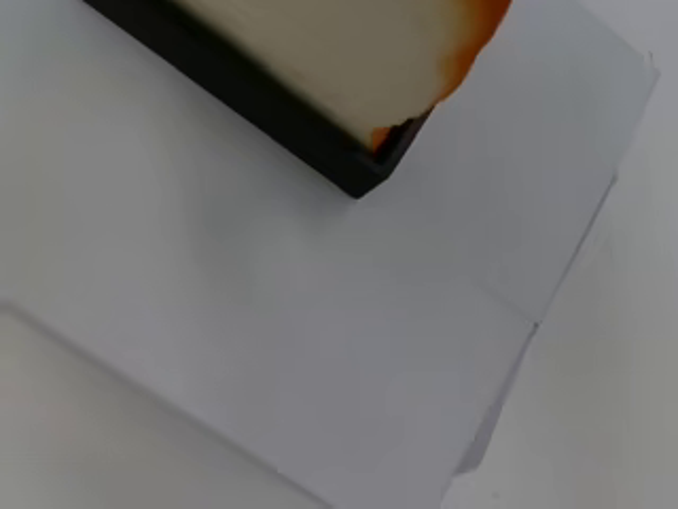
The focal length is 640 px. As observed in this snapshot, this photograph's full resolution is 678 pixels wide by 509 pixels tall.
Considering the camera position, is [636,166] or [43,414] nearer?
[43,414]

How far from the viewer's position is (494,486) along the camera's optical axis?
0.181 meters

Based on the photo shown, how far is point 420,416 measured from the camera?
0.570 ft

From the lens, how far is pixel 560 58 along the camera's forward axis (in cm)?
20.1

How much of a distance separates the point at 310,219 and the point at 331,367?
40mm

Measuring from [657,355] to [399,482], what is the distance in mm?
95

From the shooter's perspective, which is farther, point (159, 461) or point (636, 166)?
point (636, 166)

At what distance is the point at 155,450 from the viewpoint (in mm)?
152

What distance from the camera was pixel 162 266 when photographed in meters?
0.158

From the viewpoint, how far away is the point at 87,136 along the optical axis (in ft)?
0.514

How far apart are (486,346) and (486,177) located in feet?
0.162

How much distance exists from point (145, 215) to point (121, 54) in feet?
0.135

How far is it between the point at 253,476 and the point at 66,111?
9.9 centimetres

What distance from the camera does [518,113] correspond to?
194 millimetres

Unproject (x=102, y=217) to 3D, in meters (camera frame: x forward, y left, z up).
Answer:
(0.155, 0.057, 0.009)

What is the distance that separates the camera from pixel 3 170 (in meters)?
0.149

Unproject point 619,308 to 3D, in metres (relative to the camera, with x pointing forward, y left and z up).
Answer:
(0.202, -0.086, -0.017)

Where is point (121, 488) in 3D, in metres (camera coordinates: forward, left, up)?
(0.149, 0.050, -0.054)

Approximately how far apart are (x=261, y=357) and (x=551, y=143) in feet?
0.357

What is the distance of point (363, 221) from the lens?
176 millimetres
